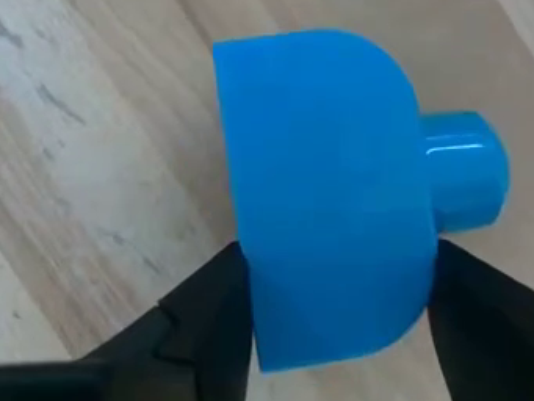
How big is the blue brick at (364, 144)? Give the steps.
Actual size ≈ 6.0 cm
Opposite edges: (348, 31), (393, 341)
Size in the image = √((393 - 348)² + (341 - 31)²) = 313 px
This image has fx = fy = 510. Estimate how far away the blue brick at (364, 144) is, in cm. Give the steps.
Distance = focal length × actual size / size in the image = 510 × 6.0 / 313 = 9.8 cm
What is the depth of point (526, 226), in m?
0.13
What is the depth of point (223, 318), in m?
0.07
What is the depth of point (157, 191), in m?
0.12
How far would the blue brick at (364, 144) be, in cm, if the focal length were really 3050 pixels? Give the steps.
Distance = focal length × actual size / size in the image = 3050 × 6.0 / 313 = 58.5 cm
